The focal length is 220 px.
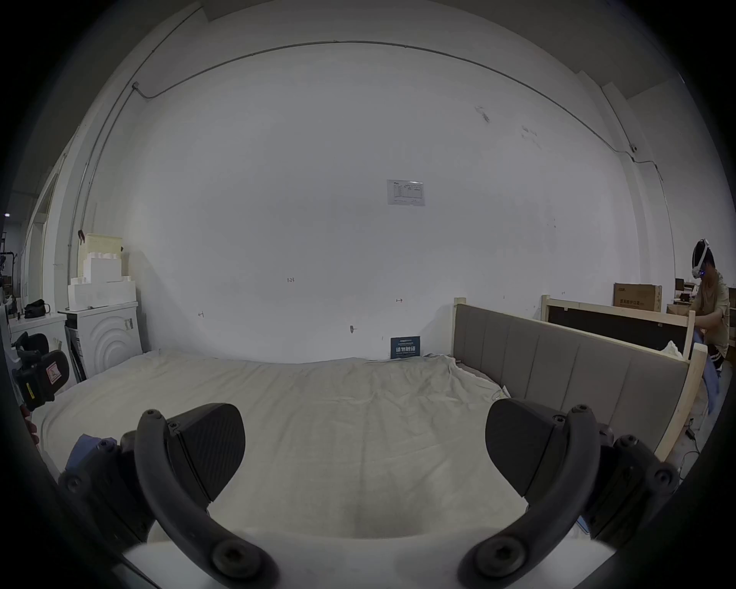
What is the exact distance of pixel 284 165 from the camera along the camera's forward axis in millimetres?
1109

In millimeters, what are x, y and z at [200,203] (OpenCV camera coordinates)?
(-1104, -604, 1072)

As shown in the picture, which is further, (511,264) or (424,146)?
(511,264)

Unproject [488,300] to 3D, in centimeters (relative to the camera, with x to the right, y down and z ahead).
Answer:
(77.8, 3.1, 127.1)

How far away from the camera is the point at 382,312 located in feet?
3.994

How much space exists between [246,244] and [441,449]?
1.325 metres

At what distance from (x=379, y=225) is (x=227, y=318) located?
1060 mm

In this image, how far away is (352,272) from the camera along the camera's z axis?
118.9cm

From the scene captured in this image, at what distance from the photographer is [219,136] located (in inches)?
40.82

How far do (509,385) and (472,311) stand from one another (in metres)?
0.410

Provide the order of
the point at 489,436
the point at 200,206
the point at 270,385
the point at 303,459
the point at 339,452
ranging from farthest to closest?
the point at 200,206 → the point at 270,385 → the point at 339,452 → the point at 303,459 → the point at 489,436

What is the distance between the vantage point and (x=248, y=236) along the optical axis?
1123 mm

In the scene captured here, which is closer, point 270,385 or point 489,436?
point 489,436

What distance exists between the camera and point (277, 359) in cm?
117.7

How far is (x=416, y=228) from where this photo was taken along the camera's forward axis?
3.947 ft

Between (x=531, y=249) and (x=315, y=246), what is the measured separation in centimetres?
148.3

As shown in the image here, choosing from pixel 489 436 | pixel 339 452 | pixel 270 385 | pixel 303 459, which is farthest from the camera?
pixel 270 385

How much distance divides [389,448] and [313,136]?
159.0 cm

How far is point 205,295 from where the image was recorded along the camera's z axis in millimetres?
1119

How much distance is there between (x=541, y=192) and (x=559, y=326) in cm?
148.3

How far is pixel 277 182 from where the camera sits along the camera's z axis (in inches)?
43.88

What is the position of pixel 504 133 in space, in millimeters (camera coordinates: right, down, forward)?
(1093, -1301, 1204)

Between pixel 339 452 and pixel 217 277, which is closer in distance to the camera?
pixel 339 452
